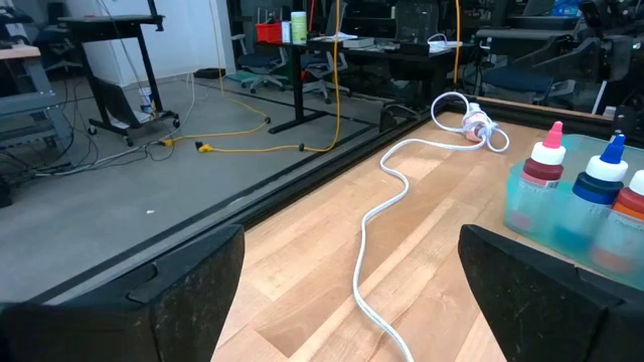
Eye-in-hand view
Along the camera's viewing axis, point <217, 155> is 2.460 m out.
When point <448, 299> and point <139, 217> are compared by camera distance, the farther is point <139, 217>.
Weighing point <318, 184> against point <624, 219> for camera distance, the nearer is point <624, 219>.
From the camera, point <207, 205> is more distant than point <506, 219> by 1.492 m.
